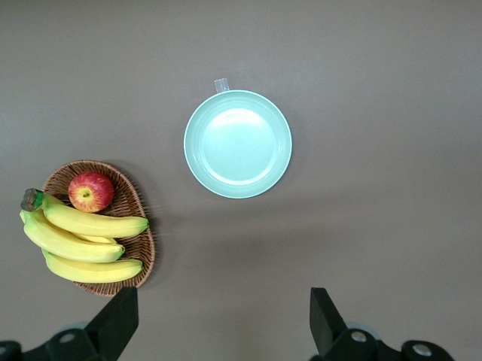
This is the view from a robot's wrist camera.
[request] Determine if the end effector, advanced 90 cm along its pointing direction, would still be short of the plate near x=239, y=144. Reply YES or NO.
[reply] NO
[request] Say whether I should move up or down, in my camera's view, to point at the plate near x=239, y=144.
[reply] up
